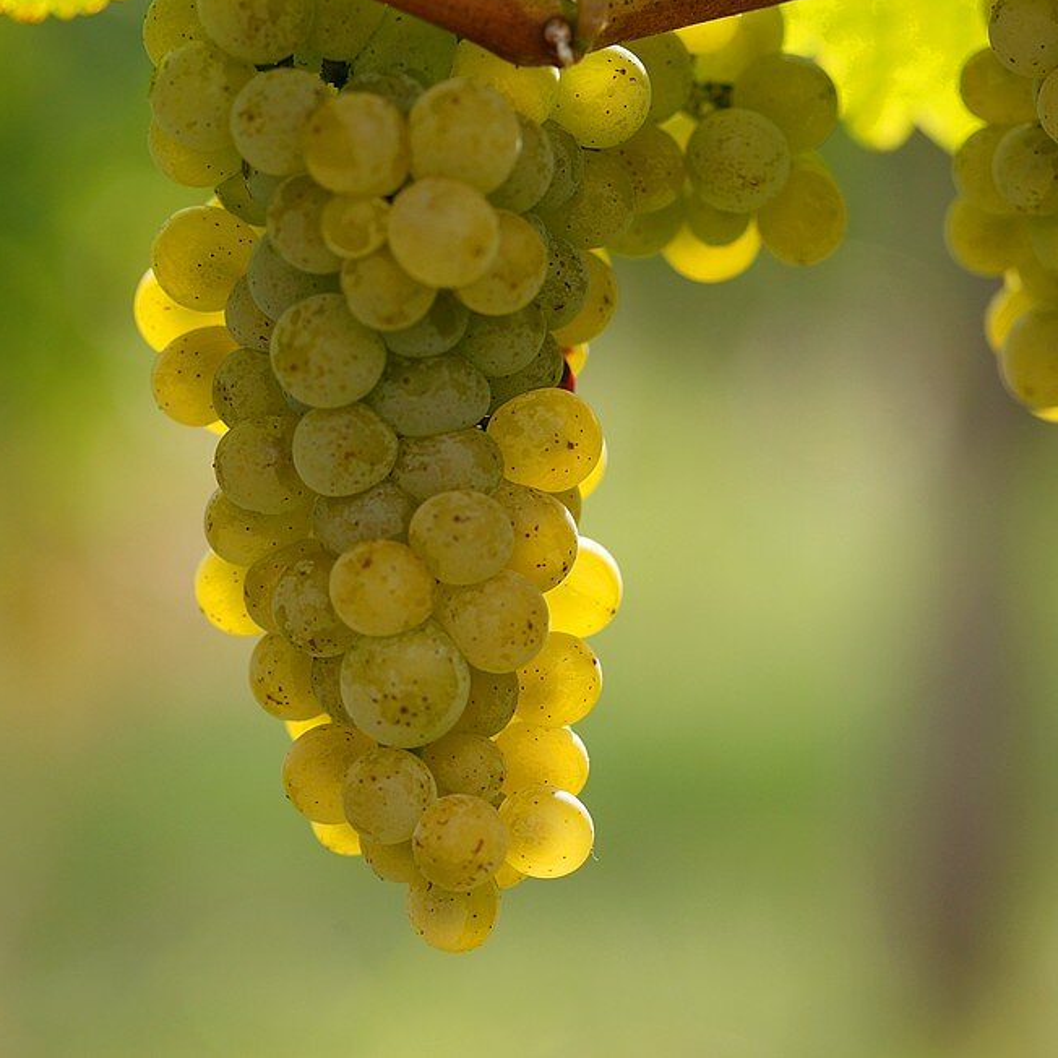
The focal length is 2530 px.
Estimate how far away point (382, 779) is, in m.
0.32
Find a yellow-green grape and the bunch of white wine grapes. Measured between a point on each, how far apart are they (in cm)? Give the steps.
Yellow-green grape: pixel (404, 685), depth ≈ 31.3 cm
Bunch of white wine grapes: pixel (391, 421), depth ≈ 32.3 cm
Offset across the image ≈ 3.3 cm
Depth offset = 32.3 - 31.3 = 1.0 cm
Total distance = √(offset across the image² + depth offset²) = √(3.3² + 1.0²) = 3.4 cm
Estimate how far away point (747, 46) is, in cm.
39.6
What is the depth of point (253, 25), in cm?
31.9
